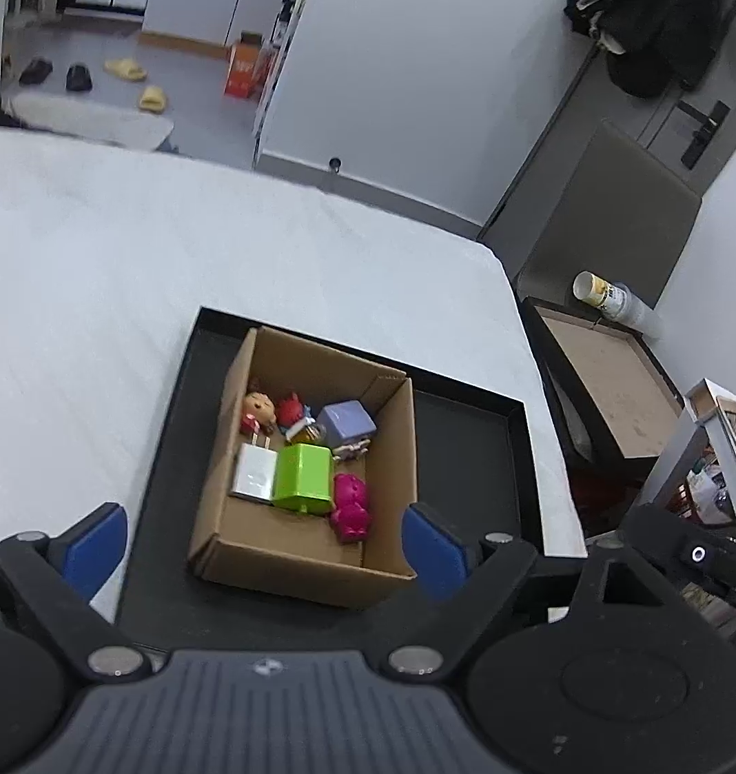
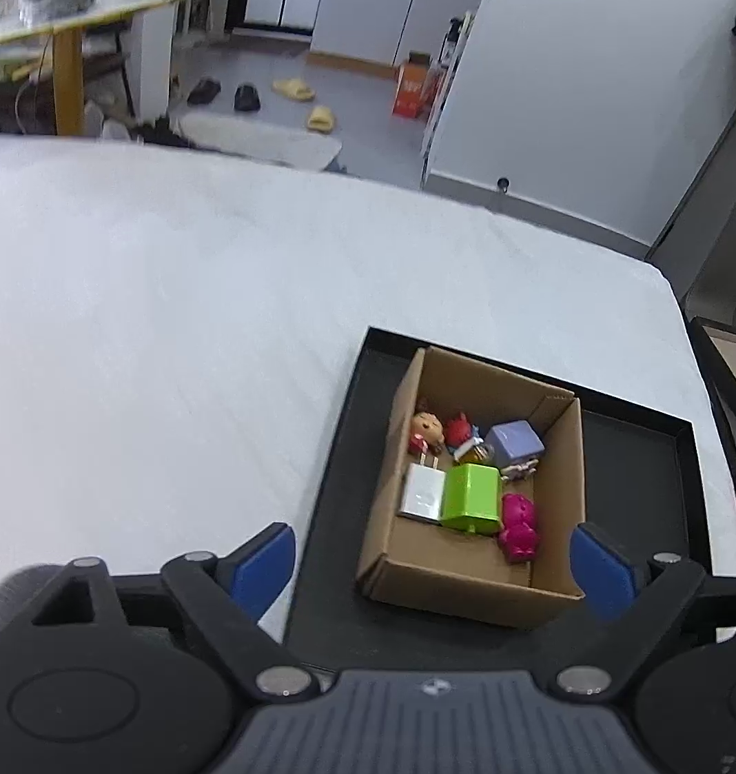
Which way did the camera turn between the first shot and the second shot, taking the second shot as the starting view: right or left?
right
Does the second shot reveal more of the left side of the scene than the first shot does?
yes
